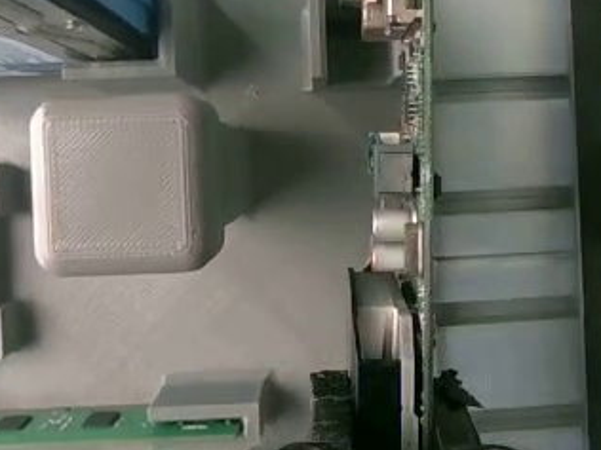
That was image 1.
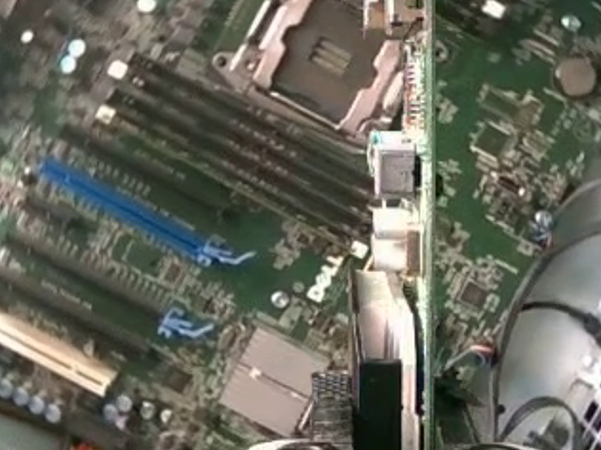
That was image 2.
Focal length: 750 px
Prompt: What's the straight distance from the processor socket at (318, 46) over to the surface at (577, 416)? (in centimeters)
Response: 23.7

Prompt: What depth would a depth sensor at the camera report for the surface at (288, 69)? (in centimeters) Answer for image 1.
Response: 25.9

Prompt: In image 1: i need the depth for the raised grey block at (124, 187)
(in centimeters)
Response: 12.1

